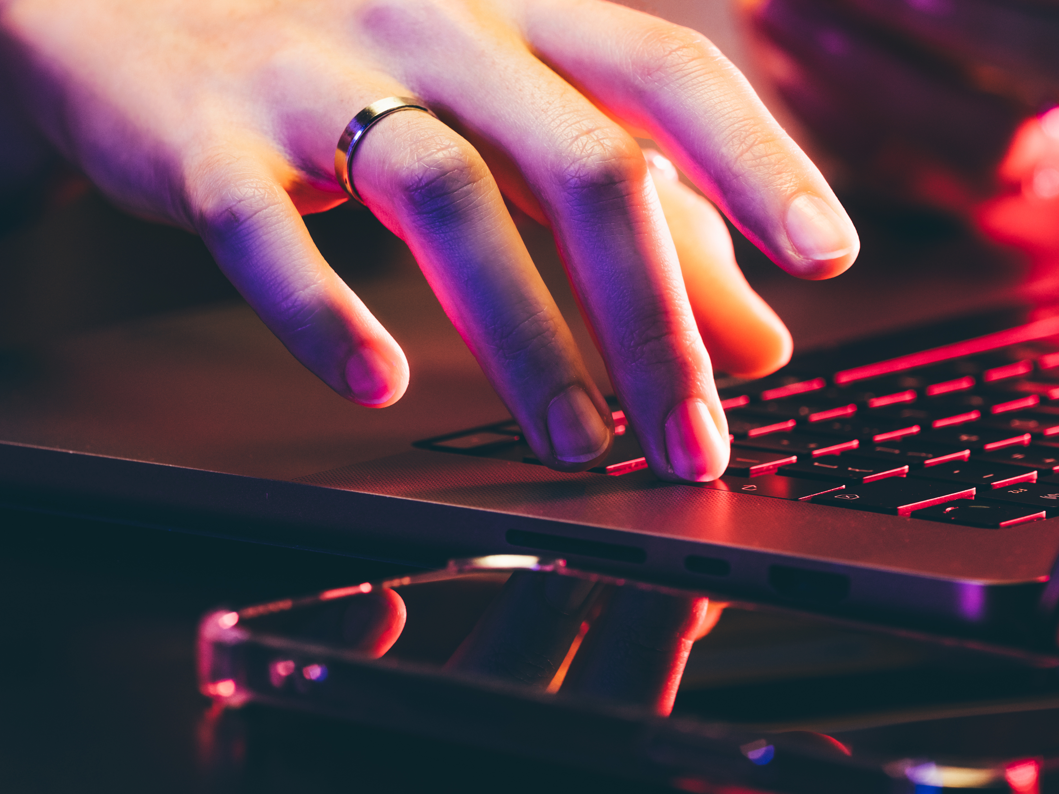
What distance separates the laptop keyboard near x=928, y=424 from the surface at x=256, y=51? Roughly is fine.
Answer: 12 centimeters.
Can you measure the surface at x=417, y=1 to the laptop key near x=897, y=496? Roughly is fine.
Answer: 11 centimeters.
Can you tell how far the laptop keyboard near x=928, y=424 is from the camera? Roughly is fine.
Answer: 33 centimeters.
